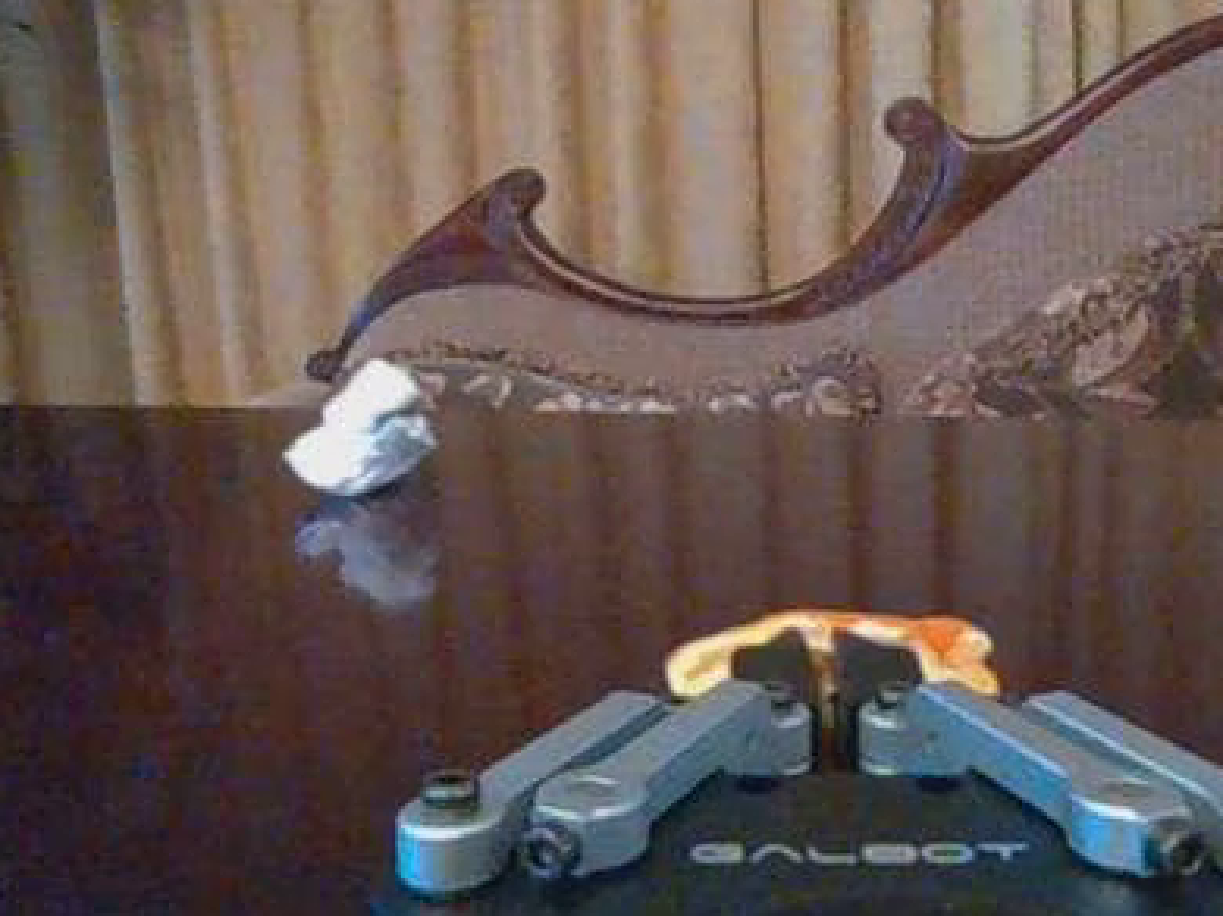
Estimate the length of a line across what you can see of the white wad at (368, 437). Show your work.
Physical span ≈ 4.6 cm
Edges: (318, 488), (420, 386)
Span in pixels = √((420 − 318)² + (488 − 386)²) = 144 px
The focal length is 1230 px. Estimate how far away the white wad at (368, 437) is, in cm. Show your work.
Distance from the camera = focal length × physical span / span in pixels = 1230 × 4.6 / 144 = 39.3 cm
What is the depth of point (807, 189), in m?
2.186
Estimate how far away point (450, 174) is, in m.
2.334
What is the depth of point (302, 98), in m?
2.367
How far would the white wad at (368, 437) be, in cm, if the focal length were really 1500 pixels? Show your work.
Distance from the camera = focal length × physical span / span in pixels = 1500 × 4.6 / 144 = 47.9 cm
